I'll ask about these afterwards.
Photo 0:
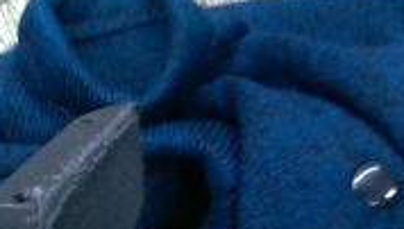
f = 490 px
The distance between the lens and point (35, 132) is 156 mm.
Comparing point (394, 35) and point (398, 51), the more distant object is point (394, 35).
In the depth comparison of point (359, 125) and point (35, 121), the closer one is point (359, 125).
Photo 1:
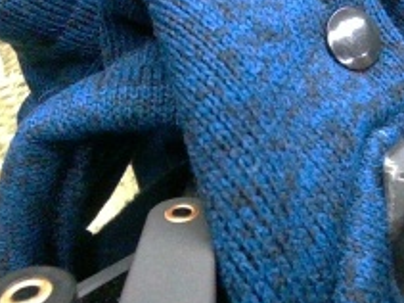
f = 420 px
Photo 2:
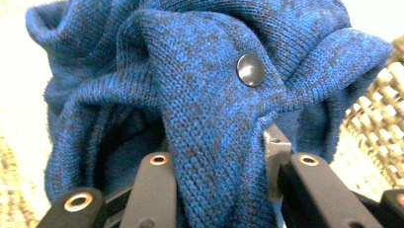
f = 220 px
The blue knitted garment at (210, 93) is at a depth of 70 mm.
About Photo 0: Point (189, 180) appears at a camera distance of 143 mm.
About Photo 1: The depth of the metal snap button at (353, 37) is 74 mm.
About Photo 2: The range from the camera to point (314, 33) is 83 mm.
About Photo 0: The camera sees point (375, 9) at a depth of 173 mm.
